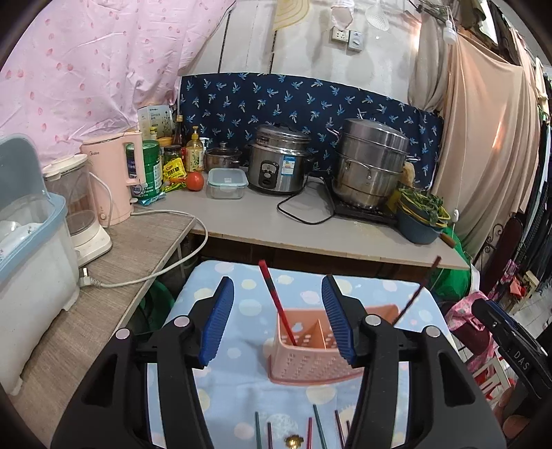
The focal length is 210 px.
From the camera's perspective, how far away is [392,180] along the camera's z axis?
709mm

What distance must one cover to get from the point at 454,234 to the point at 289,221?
1095 millimetres

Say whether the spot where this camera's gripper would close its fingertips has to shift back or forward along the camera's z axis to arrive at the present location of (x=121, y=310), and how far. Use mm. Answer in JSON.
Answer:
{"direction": "forward", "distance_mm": 146}

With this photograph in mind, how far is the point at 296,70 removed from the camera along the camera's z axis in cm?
91.4

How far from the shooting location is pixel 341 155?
750 mm

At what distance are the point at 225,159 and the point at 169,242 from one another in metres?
0.580

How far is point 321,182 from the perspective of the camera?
3.693 feet

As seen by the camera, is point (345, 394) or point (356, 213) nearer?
point (345, 394)

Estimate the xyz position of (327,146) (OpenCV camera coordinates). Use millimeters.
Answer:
(263, -402, 1026)

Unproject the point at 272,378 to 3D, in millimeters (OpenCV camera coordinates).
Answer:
(-8, 258, 287)

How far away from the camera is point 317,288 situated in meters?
0.499

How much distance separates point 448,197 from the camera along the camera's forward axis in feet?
2.864

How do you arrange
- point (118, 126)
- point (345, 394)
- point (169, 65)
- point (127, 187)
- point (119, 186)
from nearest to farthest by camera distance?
point (345, 394) < point (119, 186) < point (127, 187) < point (118, 126) < point (169, 65)

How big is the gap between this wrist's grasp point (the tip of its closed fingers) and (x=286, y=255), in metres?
0.516

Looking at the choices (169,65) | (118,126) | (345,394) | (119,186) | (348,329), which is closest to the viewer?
(348,329)

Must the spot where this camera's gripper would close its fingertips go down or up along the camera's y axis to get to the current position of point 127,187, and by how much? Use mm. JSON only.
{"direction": "up", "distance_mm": 140}

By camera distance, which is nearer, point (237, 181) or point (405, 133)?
point (237, 181)

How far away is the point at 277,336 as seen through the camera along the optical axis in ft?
0.765

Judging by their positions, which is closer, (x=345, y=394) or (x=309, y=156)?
(x=345, y=394)

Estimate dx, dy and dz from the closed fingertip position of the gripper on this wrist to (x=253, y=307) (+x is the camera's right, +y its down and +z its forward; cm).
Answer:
(-5.0, 14.3, 29.9)

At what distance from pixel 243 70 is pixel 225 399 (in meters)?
1.305

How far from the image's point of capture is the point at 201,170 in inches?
36.37

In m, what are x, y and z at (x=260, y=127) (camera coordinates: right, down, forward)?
(-0.066, -0.379, 0.778)

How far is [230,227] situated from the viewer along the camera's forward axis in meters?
0.614

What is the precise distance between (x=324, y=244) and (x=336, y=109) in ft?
2.310

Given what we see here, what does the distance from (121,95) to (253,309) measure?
2.791 feet

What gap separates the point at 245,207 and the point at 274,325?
1.466ft
